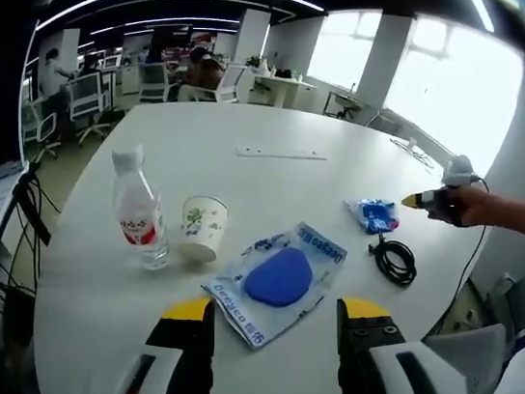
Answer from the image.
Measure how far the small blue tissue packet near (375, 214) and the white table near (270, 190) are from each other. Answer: roughly 10.1 inches
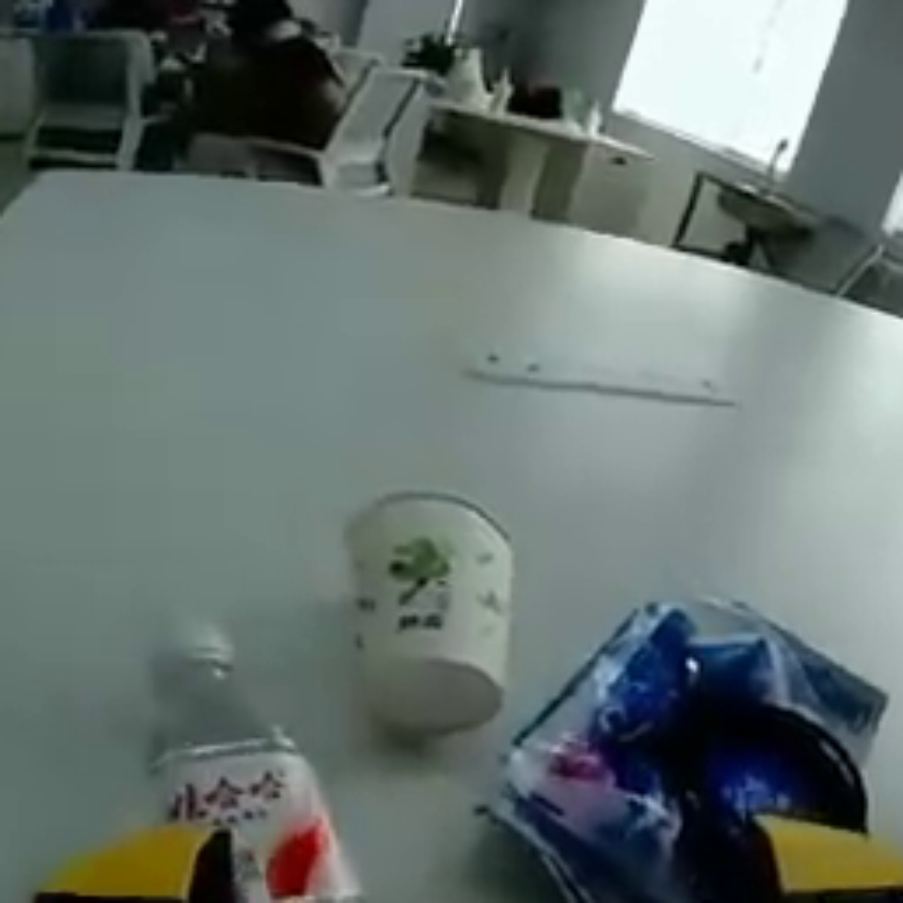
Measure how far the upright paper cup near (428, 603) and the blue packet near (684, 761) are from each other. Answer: roughly 4.5 inches
